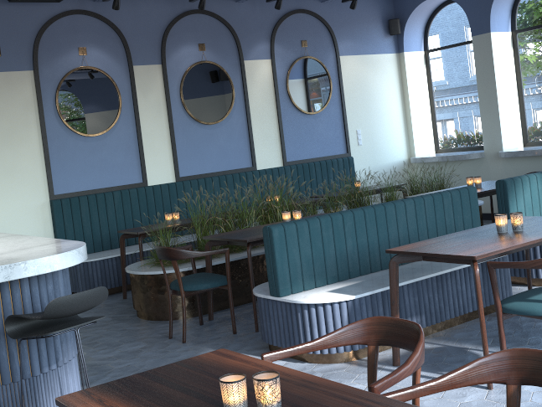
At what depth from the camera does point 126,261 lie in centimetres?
851

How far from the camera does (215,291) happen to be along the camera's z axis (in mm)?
6992

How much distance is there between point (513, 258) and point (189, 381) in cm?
488

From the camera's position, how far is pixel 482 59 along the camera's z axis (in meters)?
10.9

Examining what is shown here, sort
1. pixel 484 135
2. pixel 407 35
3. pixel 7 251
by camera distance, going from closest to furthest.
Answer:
pixel 7 251
pixel 484 135
pixel 407 35

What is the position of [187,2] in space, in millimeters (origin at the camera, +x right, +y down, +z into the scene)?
(-1104, -2663, 9665)

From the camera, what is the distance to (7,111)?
27.0 feet

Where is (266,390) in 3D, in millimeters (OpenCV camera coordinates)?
(-14, 528, 2130)

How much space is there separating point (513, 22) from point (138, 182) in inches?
232

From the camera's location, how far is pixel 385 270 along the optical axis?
580 centimetres

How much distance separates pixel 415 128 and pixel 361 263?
22.5 ft

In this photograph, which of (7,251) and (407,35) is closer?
(7,251)

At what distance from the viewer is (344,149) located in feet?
37.2

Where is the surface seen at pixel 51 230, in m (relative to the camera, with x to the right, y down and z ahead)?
(-2.57, 0.32, 8.55)

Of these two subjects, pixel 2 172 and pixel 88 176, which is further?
pixel 88 176

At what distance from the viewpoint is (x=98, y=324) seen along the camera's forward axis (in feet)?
23.0

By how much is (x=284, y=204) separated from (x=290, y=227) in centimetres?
296

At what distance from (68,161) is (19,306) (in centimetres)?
514

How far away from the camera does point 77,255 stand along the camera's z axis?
12.5 ft

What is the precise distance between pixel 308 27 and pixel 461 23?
8.16 ft

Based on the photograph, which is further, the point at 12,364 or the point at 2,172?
the point at 2,172

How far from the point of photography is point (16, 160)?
829 cm

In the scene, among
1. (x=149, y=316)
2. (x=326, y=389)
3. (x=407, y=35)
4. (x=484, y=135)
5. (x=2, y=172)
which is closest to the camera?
(x=326, y=389)
